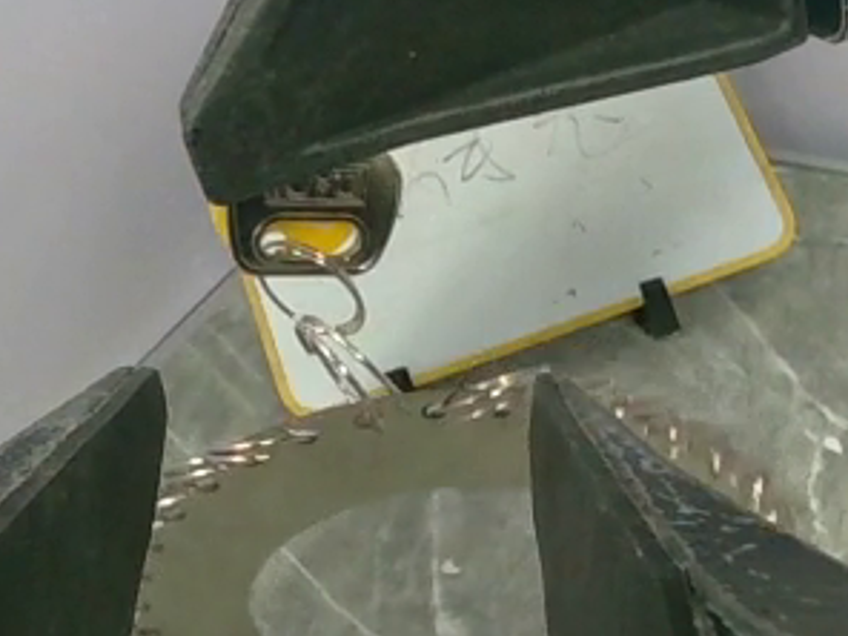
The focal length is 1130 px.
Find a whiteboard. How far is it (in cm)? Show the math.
Location: (537, 222)
Edges: (358, 285), (758, 146)
Size in pixels = √((758 - 358)² + (285 - 146)²) = 423 px
Actual size ≈ 23.9 cm
Distance = focal length · actual size / size in pixels = 1130 · 23.9 / 423 = 63.8 cm
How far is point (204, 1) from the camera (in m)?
0.708
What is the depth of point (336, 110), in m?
0.146
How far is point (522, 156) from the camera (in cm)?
64.1
